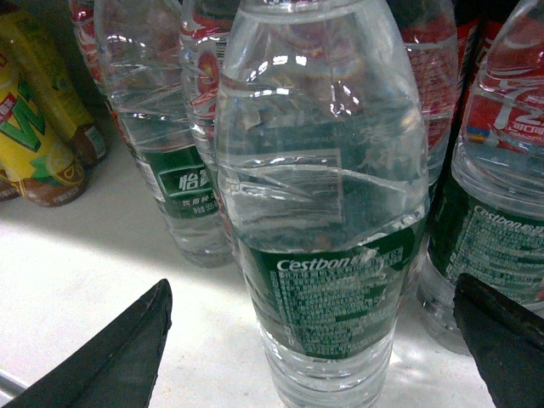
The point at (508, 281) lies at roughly 14.8 cm from the camera.
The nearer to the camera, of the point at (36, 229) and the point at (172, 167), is the point at (172, 167).
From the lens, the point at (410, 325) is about 22.1 cm away.
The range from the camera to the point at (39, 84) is 32.7 cm.
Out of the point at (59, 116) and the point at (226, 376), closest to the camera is the point at (226, 376).
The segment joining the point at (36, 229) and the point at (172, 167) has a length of 23.3 cm.
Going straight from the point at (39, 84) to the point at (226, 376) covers 32.3 cm.
